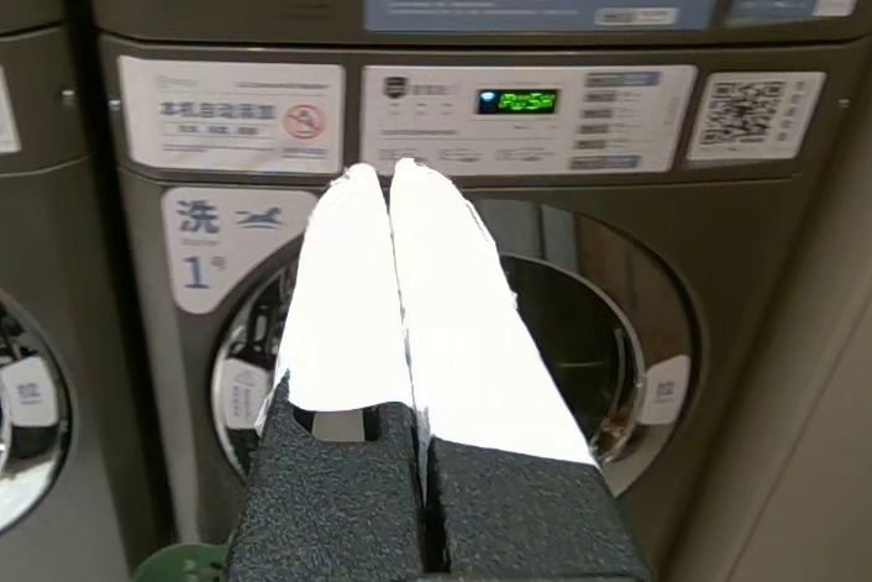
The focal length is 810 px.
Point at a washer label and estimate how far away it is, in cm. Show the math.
Pixel: (484, 119)
Edges: (362, 121), (682, 121)
Span in pixels = 682 - 362 = 320 px
True span ≈ 27.9 cm
Depth = focal length · true span / span in pixels = 810 · 27.9 / 320 = 70.6 cm
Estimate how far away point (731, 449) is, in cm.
102.3
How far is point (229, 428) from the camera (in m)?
0.91
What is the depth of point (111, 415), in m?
0.95
